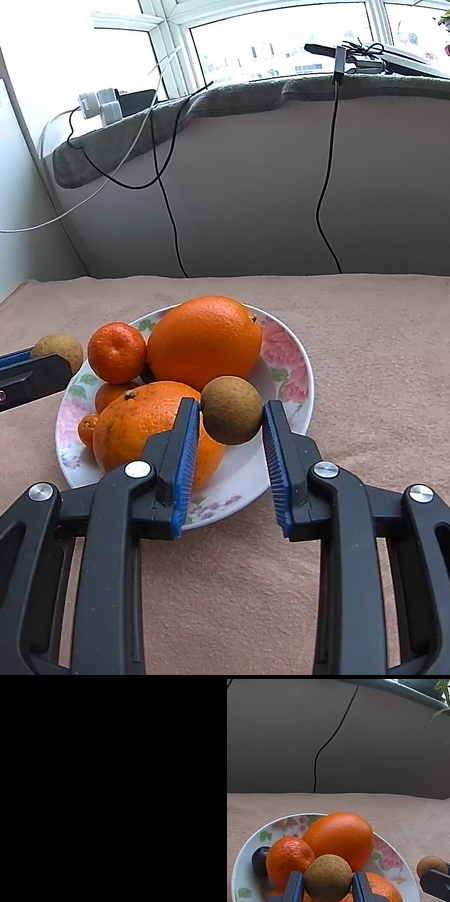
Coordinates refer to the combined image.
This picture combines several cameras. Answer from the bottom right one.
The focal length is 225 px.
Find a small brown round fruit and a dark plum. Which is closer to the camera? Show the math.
Small brown round fruit: pixel (328, 878), depth ≈ 11.2 cm
Dark plum: pixel (259, 860), depth ≈ 18.6 cm
Compare the depths: 11.2 < 18.6
Closer to the camera: small brown round fruit
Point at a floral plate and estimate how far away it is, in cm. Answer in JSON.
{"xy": [400, 866], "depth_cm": 23.6}
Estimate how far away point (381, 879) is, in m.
0.175
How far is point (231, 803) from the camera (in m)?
0.278
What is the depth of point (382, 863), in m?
0.244
